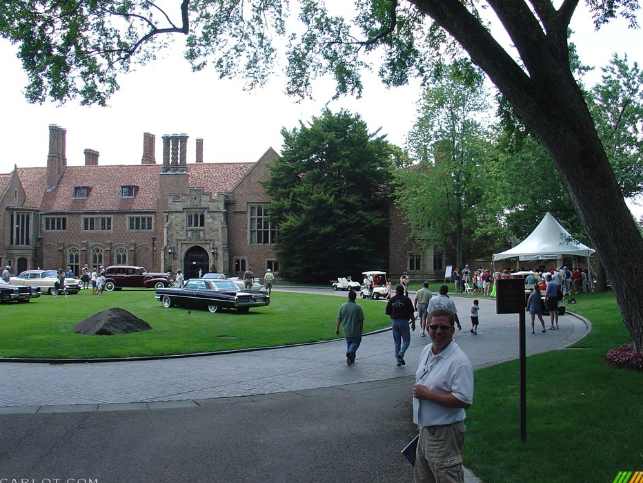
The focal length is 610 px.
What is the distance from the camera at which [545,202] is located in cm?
3274

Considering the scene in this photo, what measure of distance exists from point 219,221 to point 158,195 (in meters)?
7.76

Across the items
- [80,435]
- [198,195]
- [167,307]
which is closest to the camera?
[80,435]

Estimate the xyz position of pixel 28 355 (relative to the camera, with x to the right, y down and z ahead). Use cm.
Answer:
(-686, 267, 1413)

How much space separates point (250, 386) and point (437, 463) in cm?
732

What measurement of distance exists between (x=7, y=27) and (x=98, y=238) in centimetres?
4892

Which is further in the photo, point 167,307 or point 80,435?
point 167,307

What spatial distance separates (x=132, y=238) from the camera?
59186 mm

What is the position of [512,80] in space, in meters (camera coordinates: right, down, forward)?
(3.09, -2.60, 9.82)

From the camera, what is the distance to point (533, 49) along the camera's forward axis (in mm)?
10030

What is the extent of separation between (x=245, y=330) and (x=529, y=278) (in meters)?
18.0

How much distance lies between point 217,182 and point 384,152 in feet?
58.5

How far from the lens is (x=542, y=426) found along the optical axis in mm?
7160

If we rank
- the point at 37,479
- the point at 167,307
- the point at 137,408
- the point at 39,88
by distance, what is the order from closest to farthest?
the point at 37,479 < the point at 137,408 < the point at 39,88 < the point at 167,307

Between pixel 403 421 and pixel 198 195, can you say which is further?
pixel 198 195

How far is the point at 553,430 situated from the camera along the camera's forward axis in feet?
22.8

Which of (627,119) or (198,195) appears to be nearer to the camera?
(627,119)

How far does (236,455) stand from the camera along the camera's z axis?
6862 mm

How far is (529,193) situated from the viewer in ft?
105

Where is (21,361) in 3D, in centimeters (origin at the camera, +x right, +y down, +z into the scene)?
(-683, 272, 1376)

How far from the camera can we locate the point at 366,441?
292 inches

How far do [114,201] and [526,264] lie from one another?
39.4 m

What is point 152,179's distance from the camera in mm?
62128
